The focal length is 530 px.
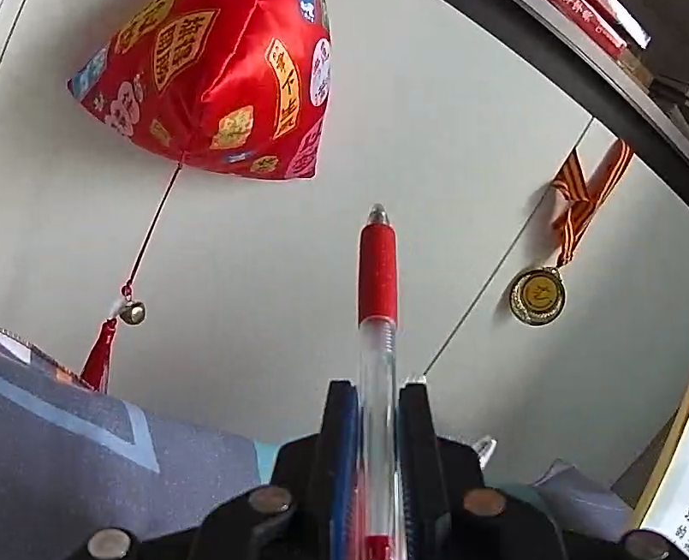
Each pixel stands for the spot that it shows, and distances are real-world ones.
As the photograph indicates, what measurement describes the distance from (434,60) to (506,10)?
0.098 meters

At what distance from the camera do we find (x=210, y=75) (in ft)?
0.756

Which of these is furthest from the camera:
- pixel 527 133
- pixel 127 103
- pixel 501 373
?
pixel 501 373

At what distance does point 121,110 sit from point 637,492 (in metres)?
1.015

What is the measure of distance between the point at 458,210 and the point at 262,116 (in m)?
0.264

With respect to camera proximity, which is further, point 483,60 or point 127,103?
point 483,60

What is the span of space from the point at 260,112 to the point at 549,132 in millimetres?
322

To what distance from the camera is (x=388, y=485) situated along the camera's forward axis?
0.331 ft

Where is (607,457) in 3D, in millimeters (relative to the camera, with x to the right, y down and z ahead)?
(444, 309, 782)

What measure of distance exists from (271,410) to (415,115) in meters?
0.341

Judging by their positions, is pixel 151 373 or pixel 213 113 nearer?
pixel 213 113

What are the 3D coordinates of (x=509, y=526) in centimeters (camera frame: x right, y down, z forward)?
(2.5, 3.8, 7.2)

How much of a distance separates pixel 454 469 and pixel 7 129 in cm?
44.4

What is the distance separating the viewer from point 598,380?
0.673 m

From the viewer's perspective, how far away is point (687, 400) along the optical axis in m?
0.291

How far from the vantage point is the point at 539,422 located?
0.680 metres

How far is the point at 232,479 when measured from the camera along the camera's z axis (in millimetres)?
262

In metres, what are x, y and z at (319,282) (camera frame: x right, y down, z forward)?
(-0.024, 0.002, 0.498)

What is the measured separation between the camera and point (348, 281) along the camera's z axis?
1.652 ft

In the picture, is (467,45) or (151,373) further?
(151,373)

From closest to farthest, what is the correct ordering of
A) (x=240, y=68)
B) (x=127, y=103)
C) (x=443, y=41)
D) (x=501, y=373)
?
(x=240, y=68) < (x=127, y=103) < (x=443, y=41) < (x=501, y=373)

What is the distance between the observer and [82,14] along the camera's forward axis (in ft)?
1.112

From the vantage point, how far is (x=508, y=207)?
50.7 centimetres
